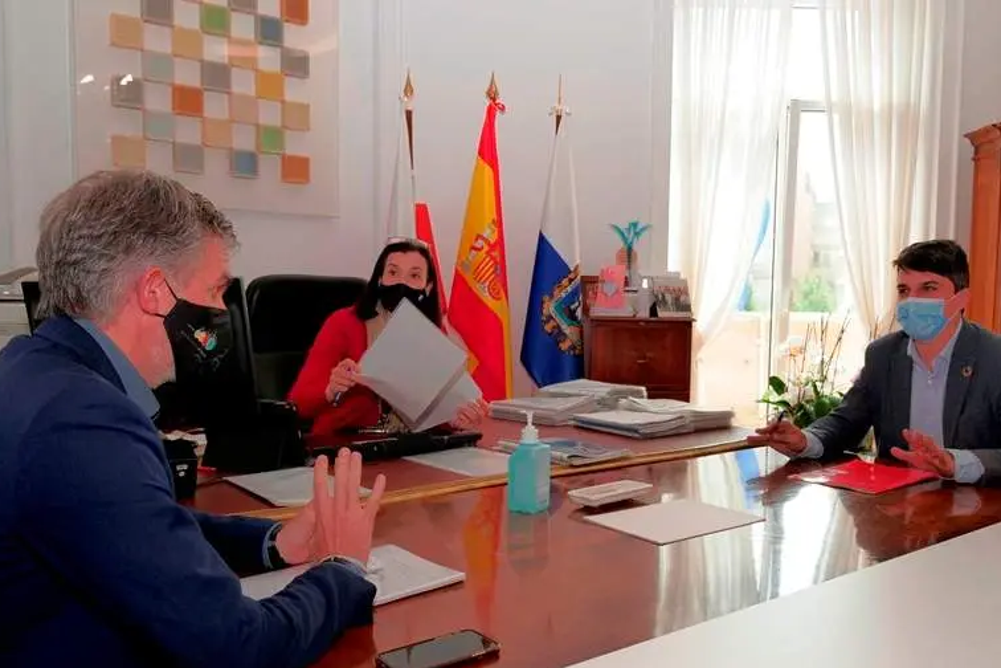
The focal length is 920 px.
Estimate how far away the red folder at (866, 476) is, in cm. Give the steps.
Endpoints: (798, 476), (934, 477)
Real span ≈ 29.2 cm
Apparent span = √((934 − 798)² + (477 − 476)²) = 136 px
Distance = focal length × real span / apparent span = 920 × 29.2 / 136 = 197.5 cm
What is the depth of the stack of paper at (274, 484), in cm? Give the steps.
Endpoints: (225, 480), (312, 468)
Real span ≈ 16.8 cm
Apparent span = √((312 − 225)² + (480 − 468)²) = 88 px
Distance = focal length × real span / apparent span = 920 × 16.8 / 88 = 175.6 cm
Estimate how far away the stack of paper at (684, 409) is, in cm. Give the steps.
Endpoints: (618, 405), (731, 422)
Real span ≈ 32.3 cm
Apparent span = √((731 − 618)² + (422 − 405)²) = 114 px
Distance = focal length × real span / apparent span = 920 × 32.3 / 114 = 260.7 cm
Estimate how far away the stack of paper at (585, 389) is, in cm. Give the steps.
Endpoints: (548, 385), (646, 398)
Real span ≈ 30.5 cm
Apparent span = √((646 − 548)² + (398 − 385)²) = 99 px
Distance = focal length × real span / apparent span = 920 × 30.5 / 99 = 283.4 cm
